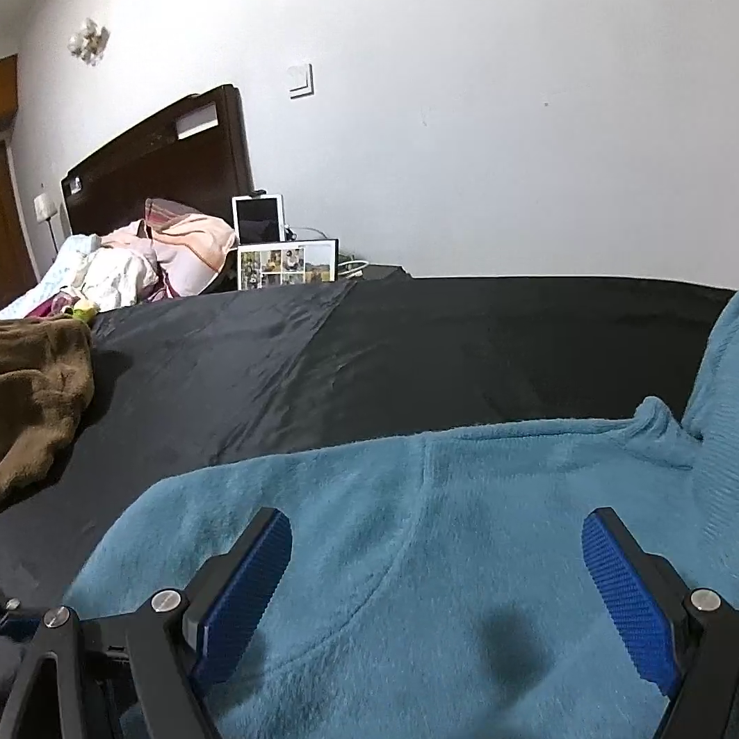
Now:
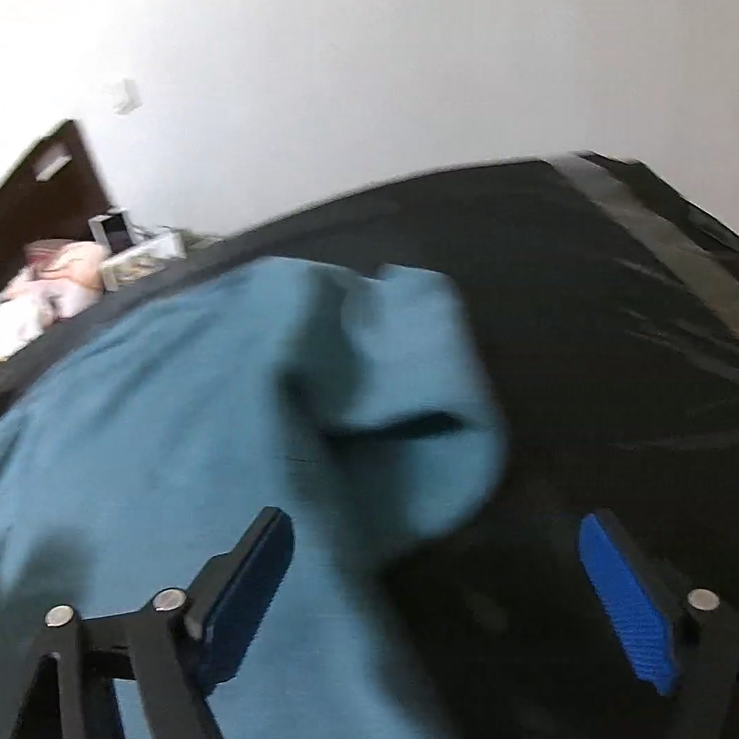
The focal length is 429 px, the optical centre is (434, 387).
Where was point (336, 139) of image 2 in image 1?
[525, 198]
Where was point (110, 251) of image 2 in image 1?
[241, 236]
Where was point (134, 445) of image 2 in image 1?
[449, 583]
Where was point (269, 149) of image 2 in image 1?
[450, 186]
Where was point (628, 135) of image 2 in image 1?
out of view
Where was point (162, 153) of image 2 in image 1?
[327, 152]
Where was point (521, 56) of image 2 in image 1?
[722, 169]
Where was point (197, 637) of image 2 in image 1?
on the gripper
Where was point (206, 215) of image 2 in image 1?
[359, 232]
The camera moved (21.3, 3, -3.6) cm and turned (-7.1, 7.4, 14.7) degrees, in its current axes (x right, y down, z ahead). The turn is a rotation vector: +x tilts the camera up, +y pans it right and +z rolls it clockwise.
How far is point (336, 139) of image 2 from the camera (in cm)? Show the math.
Same point in image 1: (525, 198)
Lens distortion: too large to triangulate
Depth: about 94.5 cm
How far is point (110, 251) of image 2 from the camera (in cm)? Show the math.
Same point in image 1: (241, 236)
Lens distortion: too large to triangulate
Depth: about 99.2 cm
